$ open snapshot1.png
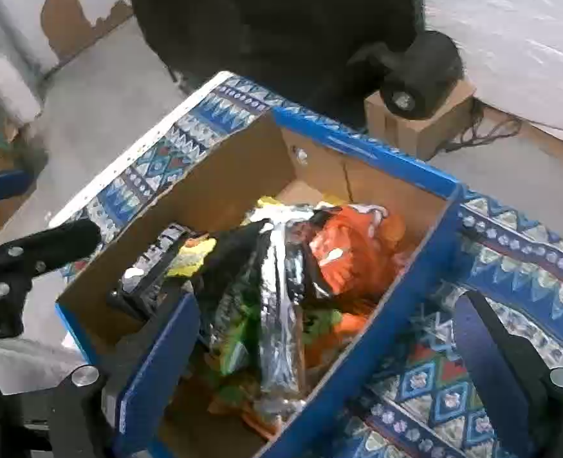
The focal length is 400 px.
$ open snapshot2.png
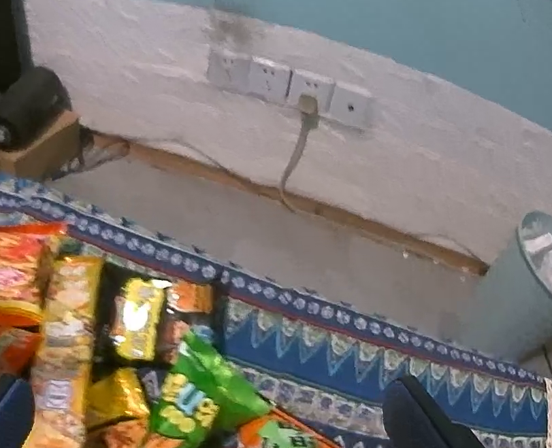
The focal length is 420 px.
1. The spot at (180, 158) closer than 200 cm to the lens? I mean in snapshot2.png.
yep
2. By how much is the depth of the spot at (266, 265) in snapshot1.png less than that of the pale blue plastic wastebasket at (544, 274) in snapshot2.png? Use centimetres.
37.2
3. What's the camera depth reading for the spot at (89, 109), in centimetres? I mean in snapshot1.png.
157.8
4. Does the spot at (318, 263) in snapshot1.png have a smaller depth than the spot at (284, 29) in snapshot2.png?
yep
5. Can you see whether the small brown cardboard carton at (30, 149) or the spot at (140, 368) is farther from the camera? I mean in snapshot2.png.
small brown cardboard carton at (30, 149)
